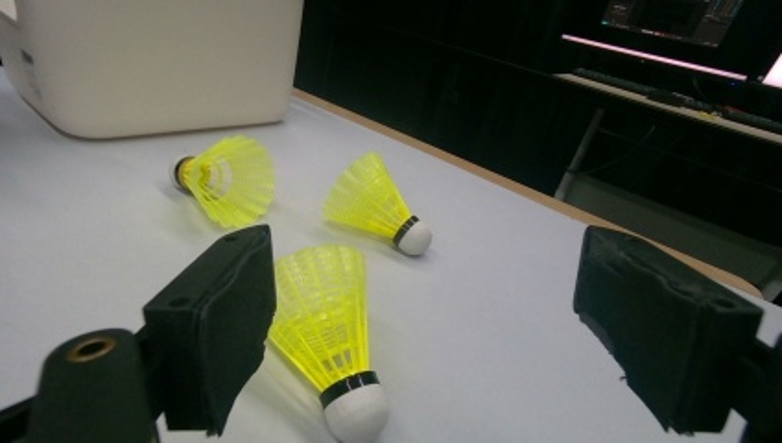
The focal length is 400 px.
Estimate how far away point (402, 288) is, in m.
0.271
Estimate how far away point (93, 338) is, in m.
0.061
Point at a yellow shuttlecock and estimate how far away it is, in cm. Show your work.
Location: (318, 336)
Edge pixels: (283, 353), (365, 340)
Apparent span = √((365 − 283)² + (353 − 340)²) = 83 px
Physical span ≈ 3.8 cm
Depth = focal length × physical span ÷ apparent span = 400 × 3.8 ÷ 83 = 18.3 cm
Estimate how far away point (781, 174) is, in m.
1.293
